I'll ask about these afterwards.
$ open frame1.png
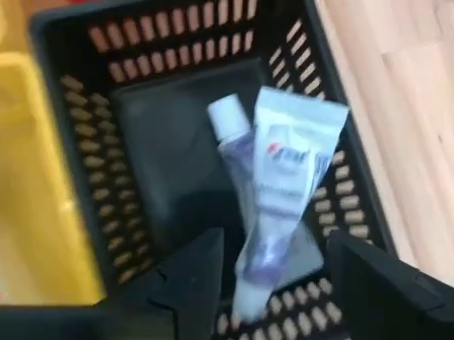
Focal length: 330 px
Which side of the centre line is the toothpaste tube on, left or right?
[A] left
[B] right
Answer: [B]
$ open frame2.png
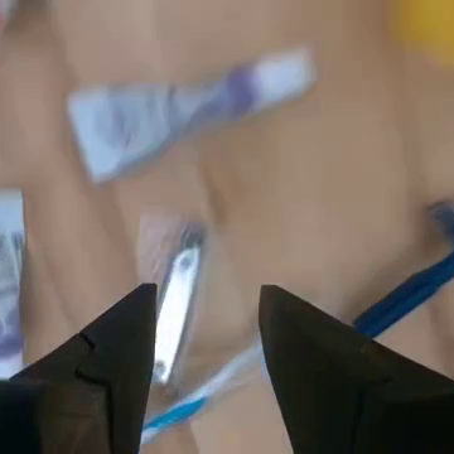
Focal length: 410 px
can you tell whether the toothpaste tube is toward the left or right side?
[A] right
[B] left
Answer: [B]
